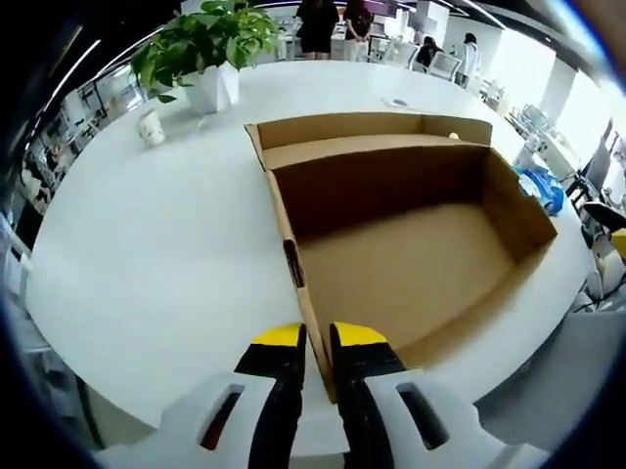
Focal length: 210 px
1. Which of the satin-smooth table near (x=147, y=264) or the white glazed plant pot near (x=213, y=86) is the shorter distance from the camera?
the satin-smooth table
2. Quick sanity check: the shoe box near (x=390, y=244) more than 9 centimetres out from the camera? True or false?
true
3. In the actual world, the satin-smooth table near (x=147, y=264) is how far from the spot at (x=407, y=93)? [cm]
74.7 centimetres
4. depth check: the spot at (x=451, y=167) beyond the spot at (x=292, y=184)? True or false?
true
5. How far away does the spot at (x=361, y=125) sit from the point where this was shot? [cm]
27.5 centimetres
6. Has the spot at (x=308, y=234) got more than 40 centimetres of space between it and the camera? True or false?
false
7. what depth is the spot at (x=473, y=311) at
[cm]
16.7 centimetres
